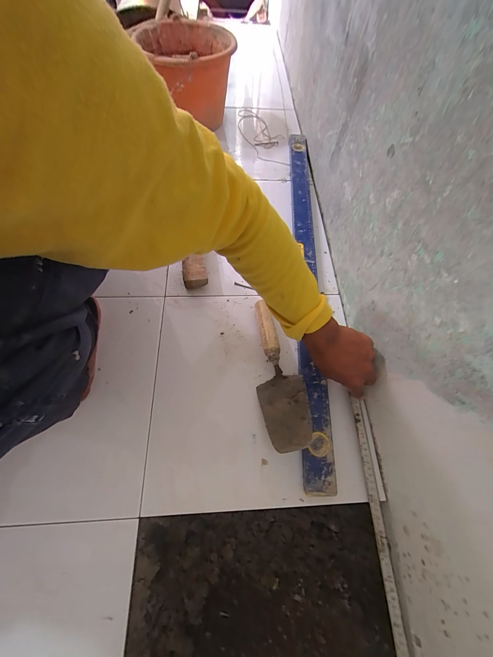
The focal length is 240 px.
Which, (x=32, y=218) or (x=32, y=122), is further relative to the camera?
(x=32, y=218)

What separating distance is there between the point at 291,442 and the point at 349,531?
208mm

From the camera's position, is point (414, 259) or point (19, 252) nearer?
point (19, 252)

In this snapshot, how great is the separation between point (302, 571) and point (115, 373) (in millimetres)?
465

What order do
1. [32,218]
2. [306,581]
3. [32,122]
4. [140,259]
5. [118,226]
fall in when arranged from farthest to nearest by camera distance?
[306,581], [140,259], [118,226], [32,218], [32,122]

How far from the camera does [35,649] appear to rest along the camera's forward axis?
12.54 inches

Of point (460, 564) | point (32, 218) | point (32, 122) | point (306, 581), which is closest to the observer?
point (32, 122)

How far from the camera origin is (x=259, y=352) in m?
0.501

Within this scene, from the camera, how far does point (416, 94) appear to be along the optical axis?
32.9cm

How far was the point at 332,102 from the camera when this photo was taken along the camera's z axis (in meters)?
0.617

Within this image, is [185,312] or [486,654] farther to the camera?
[185,312]

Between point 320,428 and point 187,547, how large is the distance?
286 mm

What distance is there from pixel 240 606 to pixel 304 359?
15.79 inches

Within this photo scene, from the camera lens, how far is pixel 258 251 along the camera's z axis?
30.2 cm

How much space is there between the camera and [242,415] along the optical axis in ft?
1.482

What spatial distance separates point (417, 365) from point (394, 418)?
4.29 inches

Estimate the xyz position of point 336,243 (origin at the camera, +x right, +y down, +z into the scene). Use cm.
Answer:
(21.5, -20.4, 58.8)

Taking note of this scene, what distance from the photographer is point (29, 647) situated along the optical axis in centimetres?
31.8

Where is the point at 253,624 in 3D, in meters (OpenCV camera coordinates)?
(0.010, 0.450, 0.370)

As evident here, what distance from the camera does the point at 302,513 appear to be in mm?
422

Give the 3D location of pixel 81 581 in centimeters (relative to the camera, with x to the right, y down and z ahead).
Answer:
(-23.5, 36.0, 34.7)

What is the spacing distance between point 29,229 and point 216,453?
40.5 cm

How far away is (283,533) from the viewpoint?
41.6cm
